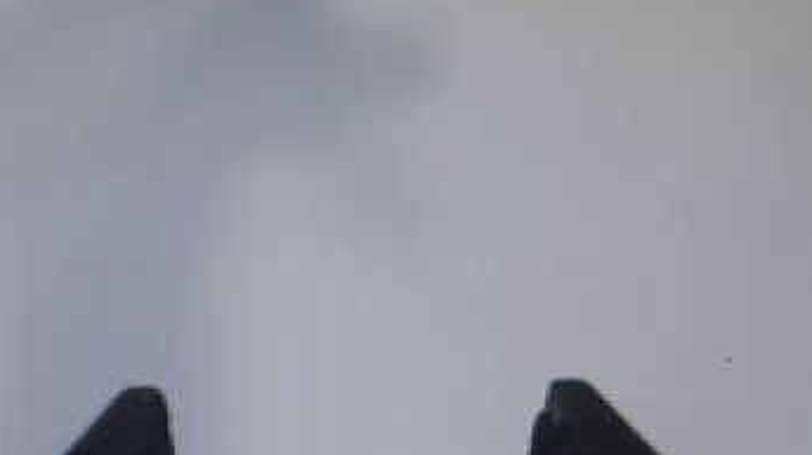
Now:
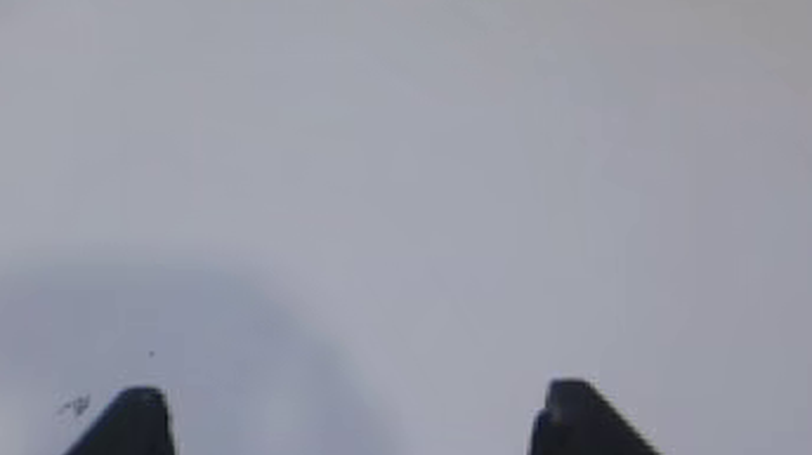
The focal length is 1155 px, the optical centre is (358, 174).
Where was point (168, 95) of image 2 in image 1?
[178, 168]
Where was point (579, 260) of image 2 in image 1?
[532, 316]
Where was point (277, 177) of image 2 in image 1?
[275, 246]
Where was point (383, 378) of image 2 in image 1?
[365, 427]
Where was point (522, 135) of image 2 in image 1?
[490, 197]
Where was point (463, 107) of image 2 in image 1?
[439, 170]
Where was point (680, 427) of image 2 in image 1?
out of view
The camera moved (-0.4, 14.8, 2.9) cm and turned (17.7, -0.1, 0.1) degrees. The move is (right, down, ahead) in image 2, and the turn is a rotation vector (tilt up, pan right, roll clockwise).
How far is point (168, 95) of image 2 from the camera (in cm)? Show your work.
In image 1: (178, 168)
Lens distortion: small
With the camera's turn undone = (178, 168) rotated by (-17.7, 0.1, -0.1) degrees = (172, 536)
Shift in y = 536 - 95 = 441 px
Pixels from centre = 536 - 174 = 362 px
Depth = (focal length * move down - pixels from centre * move ahead) / shift = (1155 * 14.8 - 362 * 2.9) / 441 = (17094 - 1049.8) / 441 = 16044.2 / 441 = 36.4 cm
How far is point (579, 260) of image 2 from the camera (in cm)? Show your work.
In image 1: (532, 316)
Lens distortion: small
With the camera's turn undone = (532, 316) rotated by (-17.7, 0.1, -0.1) degrees = (551, 705)
Shift in y = 705 - 260 = 445 px
Pixels from centre = 705 - 174 = 531 px
Depth = (focal length * move down - pixels from centre * move ahead) / shift = (1155 * 14.8 - 531 * 2.9) / 445 = (17094 - 1539.9) / 445 = 15554.1 / 445 = 35.0 cm
